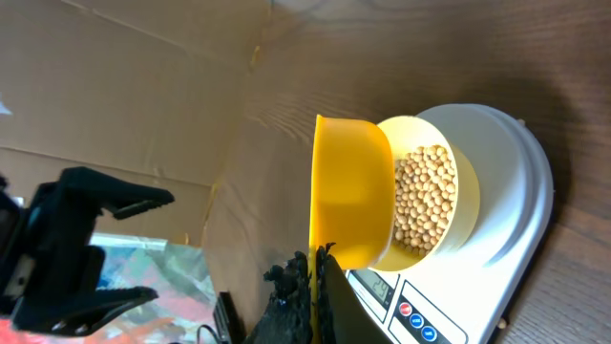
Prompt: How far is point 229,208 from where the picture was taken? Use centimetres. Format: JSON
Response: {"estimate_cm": 83.5}

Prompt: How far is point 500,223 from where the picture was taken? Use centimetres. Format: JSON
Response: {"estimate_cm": 20.5}

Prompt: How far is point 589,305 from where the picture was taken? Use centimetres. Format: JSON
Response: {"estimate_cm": 18.6}

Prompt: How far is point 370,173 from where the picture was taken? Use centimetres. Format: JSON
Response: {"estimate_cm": 11.5}

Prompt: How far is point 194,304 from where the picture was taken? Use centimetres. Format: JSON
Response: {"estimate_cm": 109.3}

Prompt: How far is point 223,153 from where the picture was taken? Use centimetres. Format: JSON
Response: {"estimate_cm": 98.1}

